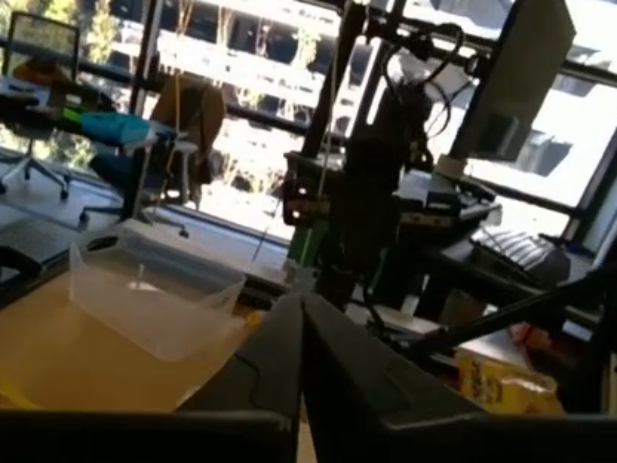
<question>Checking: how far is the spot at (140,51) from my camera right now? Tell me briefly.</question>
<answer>About 3105 mm.</answer>
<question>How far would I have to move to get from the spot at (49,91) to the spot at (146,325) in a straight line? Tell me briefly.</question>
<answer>I'd say 2040 mm.</answer>
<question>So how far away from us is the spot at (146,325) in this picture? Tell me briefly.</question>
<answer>About 516 mm.</answer>
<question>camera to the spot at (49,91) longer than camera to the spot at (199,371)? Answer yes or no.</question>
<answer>Yes.</answer>
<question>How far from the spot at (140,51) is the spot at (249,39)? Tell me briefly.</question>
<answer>About 751 mm.</answer>
